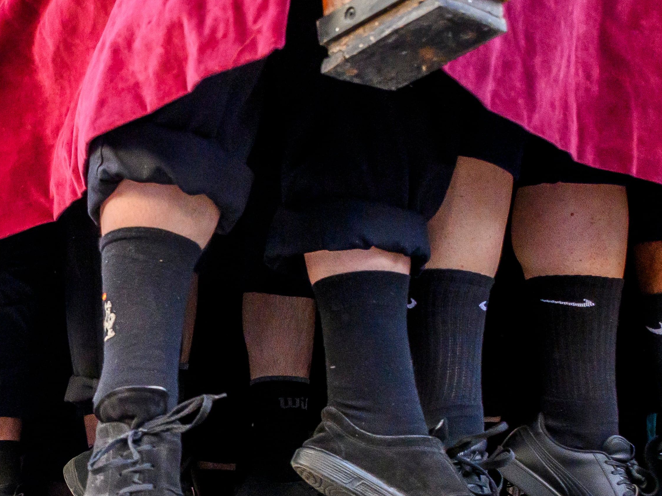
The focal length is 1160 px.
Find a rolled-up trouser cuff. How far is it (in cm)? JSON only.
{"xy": [347, 230], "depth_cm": 119.9}
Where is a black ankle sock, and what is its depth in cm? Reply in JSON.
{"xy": [145, 308], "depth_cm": 112.3}
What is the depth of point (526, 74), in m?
1.178
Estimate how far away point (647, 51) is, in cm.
132.0
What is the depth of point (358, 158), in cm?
123.5
